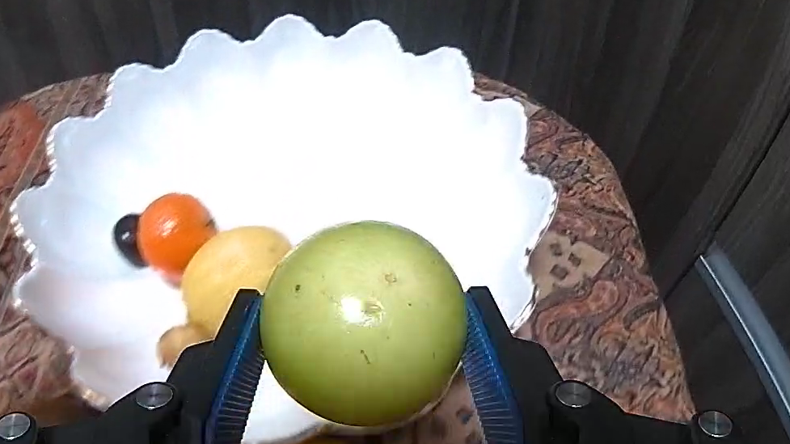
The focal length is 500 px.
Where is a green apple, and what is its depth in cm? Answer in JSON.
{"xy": [365, 310], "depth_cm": 9.3}
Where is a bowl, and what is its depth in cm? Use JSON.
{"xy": [297, 128], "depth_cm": 34.3}
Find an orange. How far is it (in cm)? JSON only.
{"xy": [176, 223], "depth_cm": 24.1}
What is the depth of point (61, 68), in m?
0.510
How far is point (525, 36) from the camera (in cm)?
59.0
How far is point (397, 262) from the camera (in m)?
0.099
